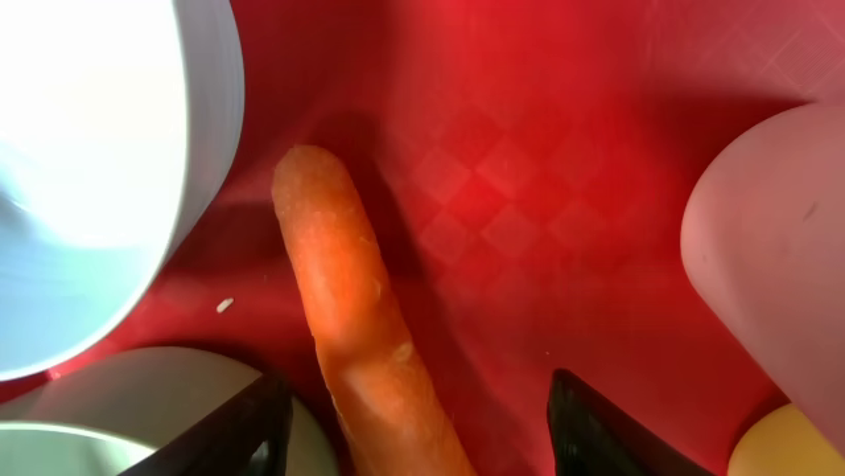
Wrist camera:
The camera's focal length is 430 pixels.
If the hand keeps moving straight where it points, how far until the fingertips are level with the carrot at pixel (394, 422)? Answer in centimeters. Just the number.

0.6

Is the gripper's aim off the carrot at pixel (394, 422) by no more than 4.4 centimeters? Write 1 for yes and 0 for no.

1

